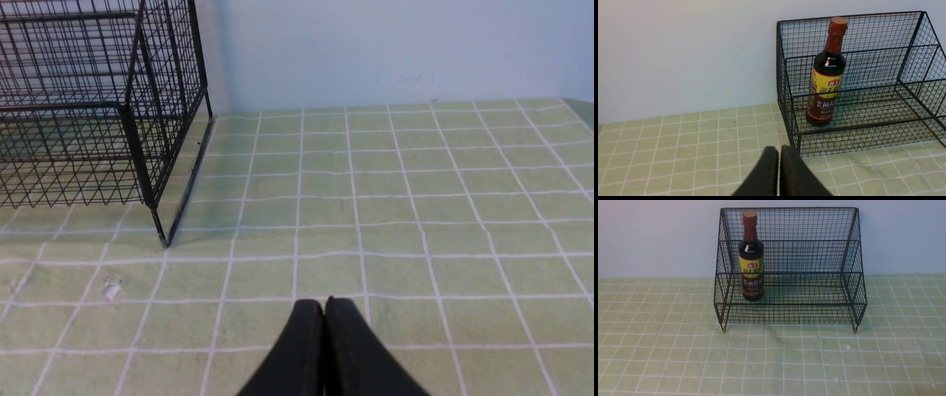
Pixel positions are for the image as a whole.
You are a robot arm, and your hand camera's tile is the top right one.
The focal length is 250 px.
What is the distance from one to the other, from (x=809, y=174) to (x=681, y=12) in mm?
519

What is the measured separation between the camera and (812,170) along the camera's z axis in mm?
542

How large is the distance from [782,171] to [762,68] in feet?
1.807

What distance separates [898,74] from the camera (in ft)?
2.458

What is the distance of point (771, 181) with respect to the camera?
0.275ft

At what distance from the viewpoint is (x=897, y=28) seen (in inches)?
25.70

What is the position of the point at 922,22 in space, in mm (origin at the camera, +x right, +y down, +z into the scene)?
(385, -194, 647)

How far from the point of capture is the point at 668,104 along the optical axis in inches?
26.04

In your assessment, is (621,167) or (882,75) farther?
(882,75)

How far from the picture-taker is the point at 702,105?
2.237 ft

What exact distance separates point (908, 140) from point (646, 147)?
24.55 inches

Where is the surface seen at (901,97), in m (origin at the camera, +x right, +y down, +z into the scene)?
(0.368, -0.002, 0.720)

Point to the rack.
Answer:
[887,89]

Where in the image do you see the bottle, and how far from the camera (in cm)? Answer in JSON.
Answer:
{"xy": [828, 78], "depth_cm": 50.6}

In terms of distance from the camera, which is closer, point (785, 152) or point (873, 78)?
point (785, 152)

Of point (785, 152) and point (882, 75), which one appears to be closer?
point (785, 152)

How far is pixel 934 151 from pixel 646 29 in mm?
694

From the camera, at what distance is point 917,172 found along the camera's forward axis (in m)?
0.540

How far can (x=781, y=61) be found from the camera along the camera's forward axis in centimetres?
57.1
